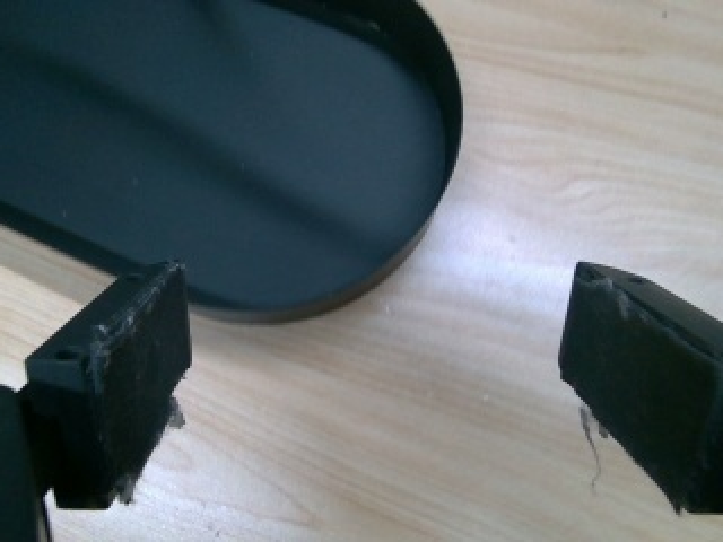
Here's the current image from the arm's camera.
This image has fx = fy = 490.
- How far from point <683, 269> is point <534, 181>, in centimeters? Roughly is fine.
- 7 centimeters.
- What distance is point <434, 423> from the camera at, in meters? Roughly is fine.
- 0.18 meters.
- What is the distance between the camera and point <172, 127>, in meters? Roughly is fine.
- 0.21 meters.
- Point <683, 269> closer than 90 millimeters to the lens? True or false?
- False.
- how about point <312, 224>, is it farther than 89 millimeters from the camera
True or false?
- True.
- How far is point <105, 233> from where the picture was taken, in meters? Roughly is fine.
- 0.20 meters.
